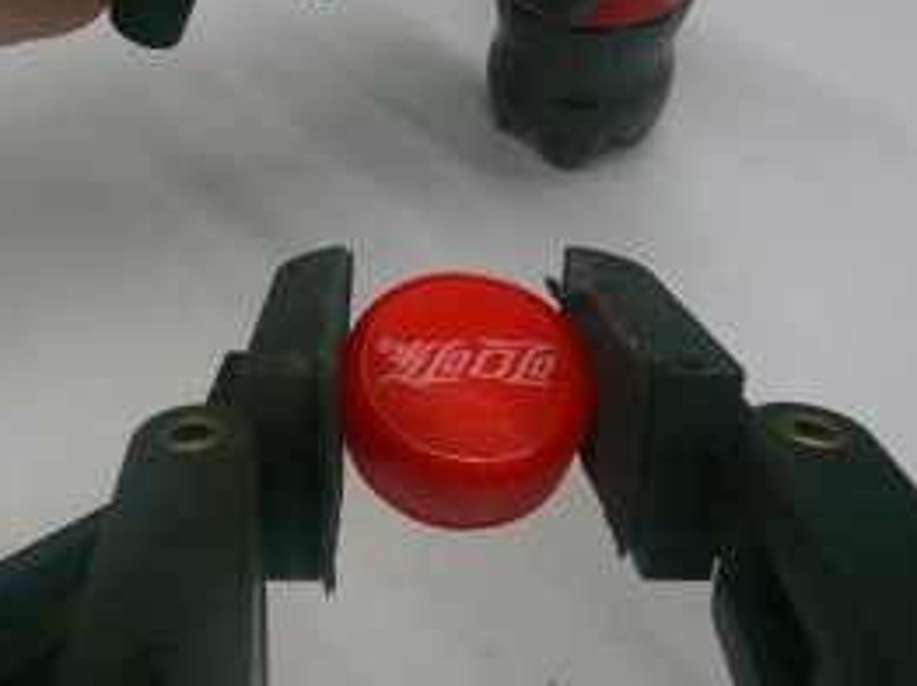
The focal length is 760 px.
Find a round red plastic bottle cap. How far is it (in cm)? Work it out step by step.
Location: (463, 400)
Endpoints: (467, 274), (467, 530)
Size in the image = 530 - 274 = 256 px
Real size ≈ 3.0 cm
Depth = focal length · real size / size in the image = 760 · 3.0 / 256 = 8.9 cm
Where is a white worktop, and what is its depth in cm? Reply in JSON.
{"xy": [873, 162], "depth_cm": 25.8}
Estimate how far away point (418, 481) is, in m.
0.080
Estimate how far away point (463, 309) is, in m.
0.091
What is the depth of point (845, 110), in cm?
27.3
